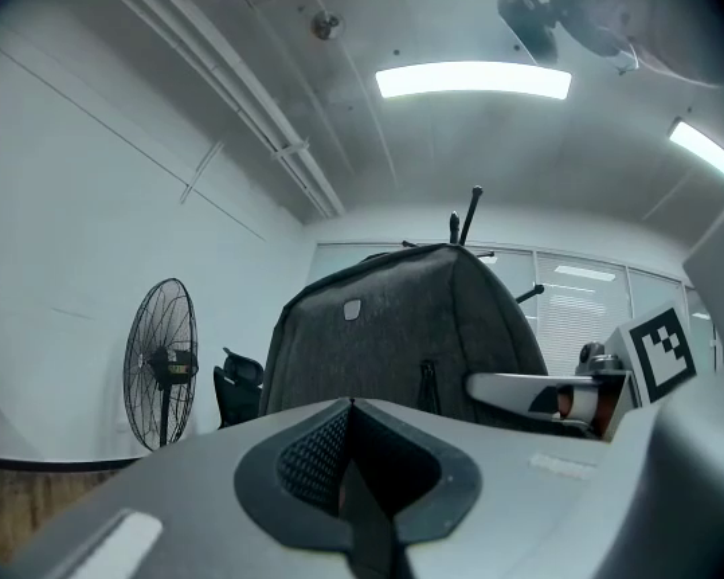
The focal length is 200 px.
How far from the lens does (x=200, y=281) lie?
1.248 metres

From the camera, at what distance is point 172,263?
104.7 centimetres

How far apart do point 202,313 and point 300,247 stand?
1324 millimetres

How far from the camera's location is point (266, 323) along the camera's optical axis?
5.986 ft

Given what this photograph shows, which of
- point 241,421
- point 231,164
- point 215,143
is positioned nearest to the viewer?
point 241,421

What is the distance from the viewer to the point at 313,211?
2417 millimetres

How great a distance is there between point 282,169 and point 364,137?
3.247 ft

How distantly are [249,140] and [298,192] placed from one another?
0.840 meters

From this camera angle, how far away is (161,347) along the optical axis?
23.78 inches

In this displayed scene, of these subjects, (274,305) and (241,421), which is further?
(274,305)

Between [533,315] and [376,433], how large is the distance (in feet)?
6.289

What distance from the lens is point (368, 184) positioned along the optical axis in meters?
2.316

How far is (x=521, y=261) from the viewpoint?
155.9 centimetres

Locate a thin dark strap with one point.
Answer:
[380, 555]

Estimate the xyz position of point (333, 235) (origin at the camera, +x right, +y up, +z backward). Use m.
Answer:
(-0.307, 0.599, -2.203)

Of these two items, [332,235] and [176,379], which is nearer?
[176,379]

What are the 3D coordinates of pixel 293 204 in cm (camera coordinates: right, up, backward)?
(-78.6, 100.3, -221.7)

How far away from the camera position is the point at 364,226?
2.128m
